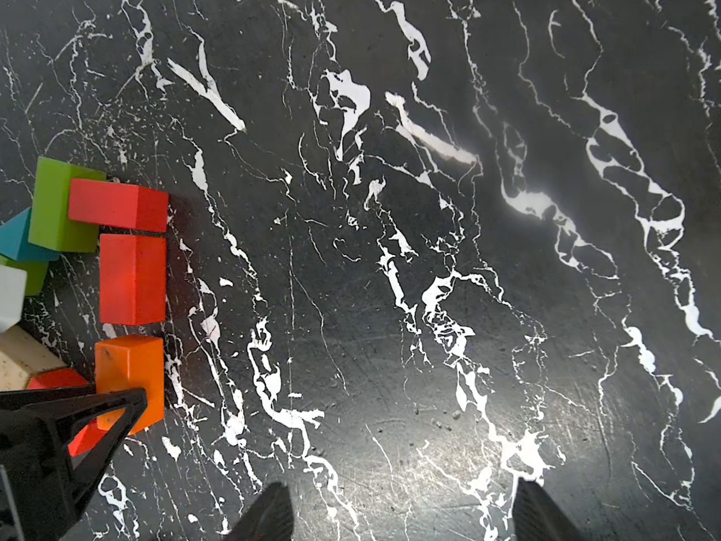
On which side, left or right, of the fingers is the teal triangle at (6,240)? My answer: left.
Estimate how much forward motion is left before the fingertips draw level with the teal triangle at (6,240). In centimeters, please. 20.1cm along the approach axis.
